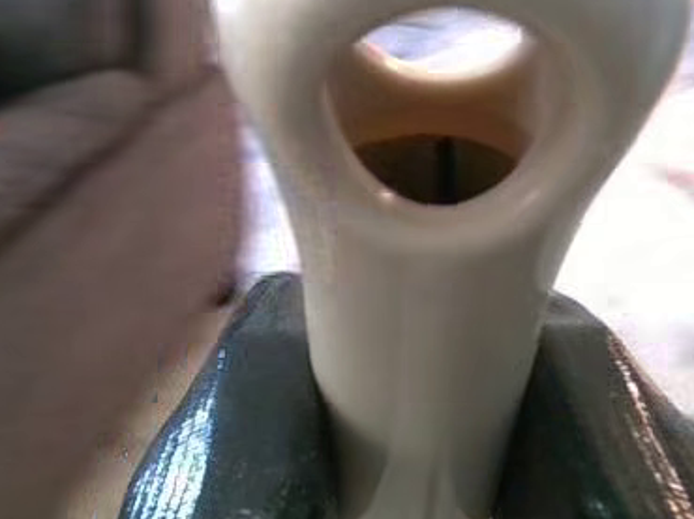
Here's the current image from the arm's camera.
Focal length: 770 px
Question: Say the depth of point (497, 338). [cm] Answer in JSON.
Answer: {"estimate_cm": 6}

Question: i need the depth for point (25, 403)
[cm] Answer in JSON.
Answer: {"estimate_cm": 90}

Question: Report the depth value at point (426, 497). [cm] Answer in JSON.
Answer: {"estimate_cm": 8}

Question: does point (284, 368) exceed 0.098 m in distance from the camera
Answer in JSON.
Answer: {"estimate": false}

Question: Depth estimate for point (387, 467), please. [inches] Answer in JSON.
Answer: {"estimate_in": 3}

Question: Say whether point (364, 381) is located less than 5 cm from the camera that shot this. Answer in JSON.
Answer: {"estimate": false}

